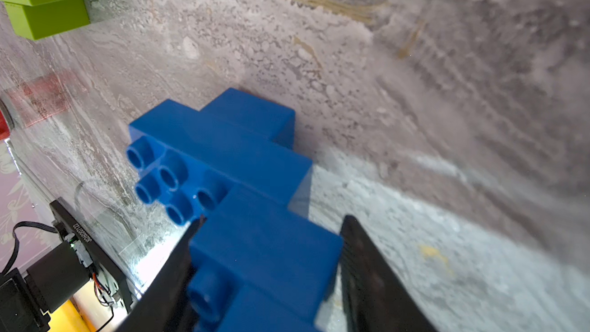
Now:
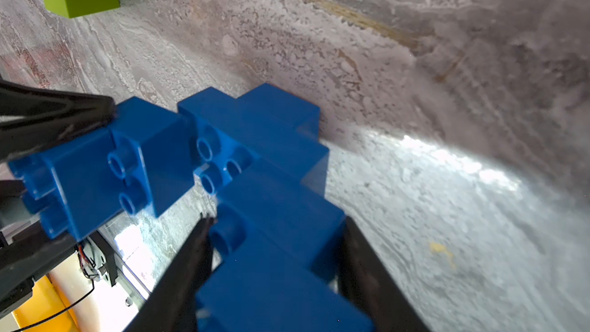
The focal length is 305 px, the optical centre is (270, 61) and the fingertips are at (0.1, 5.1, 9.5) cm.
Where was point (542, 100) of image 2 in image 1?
[519, 63]
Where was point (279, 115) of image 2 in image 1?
[249, 124]
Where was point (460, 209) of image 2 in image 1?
[447, 204]
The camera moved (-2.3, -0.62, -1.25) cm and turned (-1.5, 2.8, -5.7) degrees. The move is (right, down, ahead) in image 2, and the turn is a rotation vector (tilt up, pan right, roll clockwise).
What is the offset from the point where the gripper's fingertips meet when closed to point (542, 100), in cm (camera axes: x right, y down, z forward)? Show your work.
Same point in image 1: (519, 63)
Lens distortion: small
Corrected for the turn = (519, 63) rotated by (1.5, -2.8, 5.7) degrees = (494, 78)
Shift in x = 494 - 542 = -48 px
Pixels from centre = 494 - 270 = 224 px
Depth = (focal length * move right - pixels from centre * move ahead) / shift = (305 * (-2.3) - 224 * (-1.25)) / (-48) = (-701.5 - (-280)) / (-48) = -421.5 / (-48) = 8.8 cm
Right of the camera = (x - centre x) * depth / focal length = (542 - 270) * 8.8 / 305 = 7.8 cm
Down from the camera = (y - centre y) * depth / focal length = (100 - 61) * 8.8 / 305 = 1.1 cm
From the fingertips = (right, down, depth) - fingertips = (7.8, 1.1, 8.8) - (0.1, 5.1, 9.5) = (7.7, -4.0, -0.7) cm
Is that point where the fingertips would close? no
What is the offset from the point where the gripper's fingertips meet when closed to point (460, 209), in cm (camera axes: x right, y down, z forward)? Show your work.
Same point in image 1: (447, 204)
Lens distortion: small
Corrected for the turn = (447, 204) rotated by (1.5, -2.8, 5.7) degrees = (412, 206)
Shift in x = 412 - 460 = -48 px
Pixels from centre = 412 - 270 = 142 px
Depth = (focal length * move right - pixels from centre * move ahead) / shift = (305 * (-2.3) - 142 * (-1.25)) / (-48) = (-701.5 - (-177.5)) / (-48) = -524 / (-48) = 10.9 cm
Right of the camera ≈ 6.8 cm
Down from the camera ≈ 5.0 cm
From the fingertips = (right, down, depth) - fingertips = (6.8, 5.0, 10.9) - (0.1, 5.1, 9.5) = (6.7, -0.1, 1.4) cm
Is that point where the fingertips would close? no
